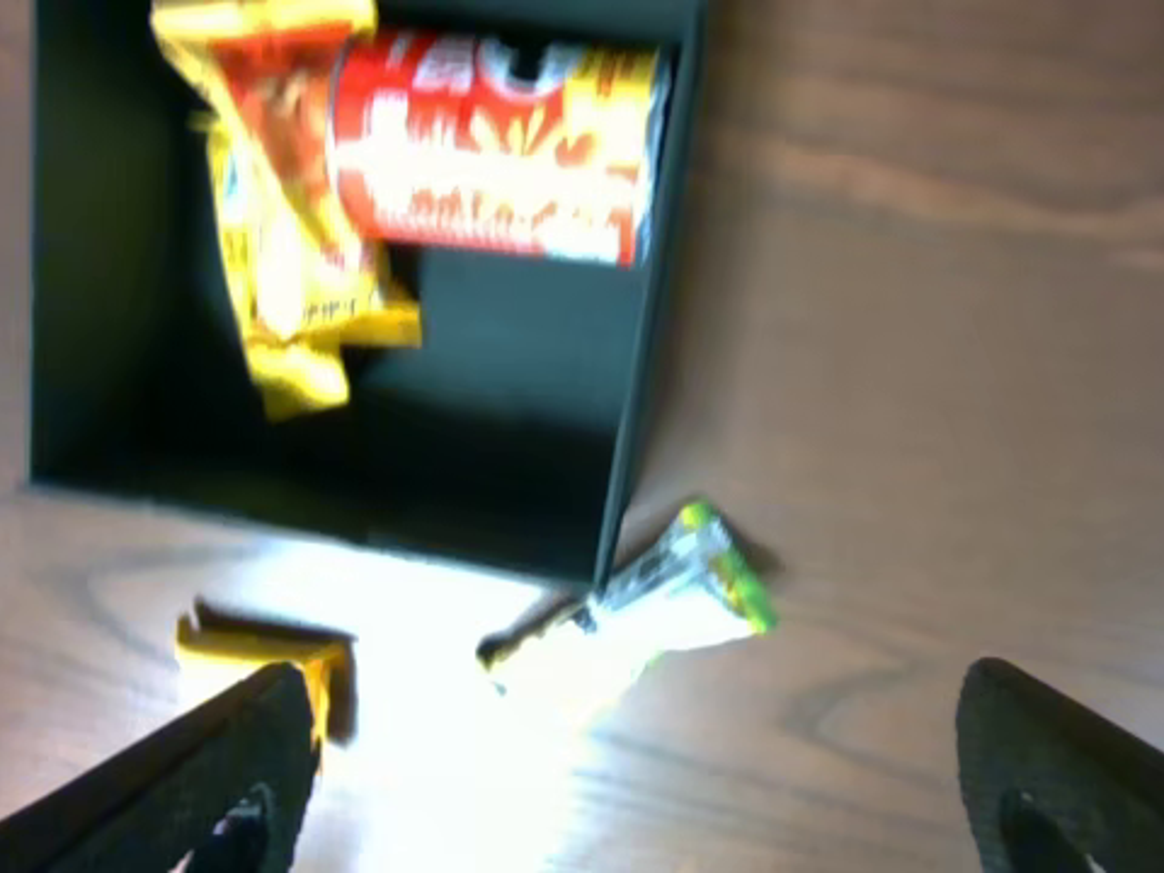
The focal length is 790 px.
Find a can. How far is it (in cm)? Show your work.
Pixel: (493, 137)
Edges: (331, 125), (656, 160)
Size in pixels = √((656 - 331)² + (160 - 125)²) = 327 px
Physical size ≈ 9.9 cm
Depth = focal length · physical size / size in pixels = 790 · 9.9 / 327 = 23.9 cm
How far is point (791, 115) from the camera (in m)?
0.294
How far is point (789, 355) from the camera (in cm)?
31.2
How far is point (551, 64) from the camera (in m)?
0.238
